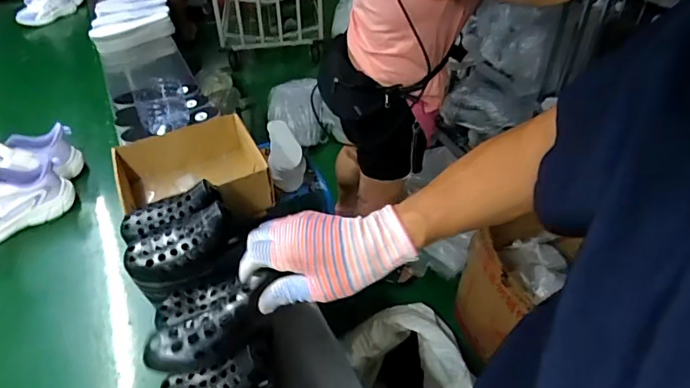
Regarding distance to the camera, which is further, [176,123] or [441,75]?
[441,75]

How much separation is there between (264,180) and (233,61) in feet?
6.657

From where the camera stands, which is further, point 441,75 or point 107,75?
point 107,75

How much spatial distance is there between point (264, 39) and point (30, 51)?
1.382 meters

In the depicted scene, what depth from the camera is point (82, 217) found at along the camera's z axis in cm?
96.8

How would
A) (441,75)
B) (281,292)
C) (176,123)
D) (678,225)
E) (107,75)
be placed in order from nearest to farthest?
(678,225) < (281,292) < (176,123) < (441,75) < (107,75)

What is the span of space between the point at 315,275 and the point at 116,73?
137.2 cm

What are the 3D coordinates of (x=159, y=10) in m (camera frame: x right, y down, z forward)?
(-0.639, -0.629, 1.494)

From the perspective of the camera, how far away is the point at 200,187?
682 millimetres

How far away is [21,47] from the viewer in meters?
1.675

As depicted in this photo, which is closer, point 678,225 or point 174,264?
point 678,225

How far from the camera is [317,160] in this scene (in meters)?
2.093

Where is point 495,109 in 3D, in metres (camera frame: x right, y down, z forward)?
(0.547, -0.314, 1.723)

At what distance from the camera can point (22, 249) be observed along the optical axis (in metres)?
0.892

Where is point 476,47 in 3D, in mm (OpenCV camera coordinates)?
(452, -512, 1607)

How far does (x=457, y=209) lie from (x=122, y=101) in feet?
3.168

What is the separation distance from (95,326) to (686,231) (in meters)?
0.811

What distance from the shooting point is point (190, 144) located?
0.988m

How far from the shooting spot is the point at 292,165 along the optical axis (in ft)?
3.627

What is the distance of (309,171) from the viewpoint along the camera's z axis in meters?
1.199

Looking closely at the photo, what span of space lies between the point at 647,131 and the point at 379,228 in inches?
9.48

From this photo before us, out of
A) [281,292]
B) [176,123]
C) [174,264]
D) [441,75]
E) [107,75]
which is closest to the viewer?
[281,292]

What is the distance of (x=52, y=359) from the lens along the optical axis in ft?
2.385
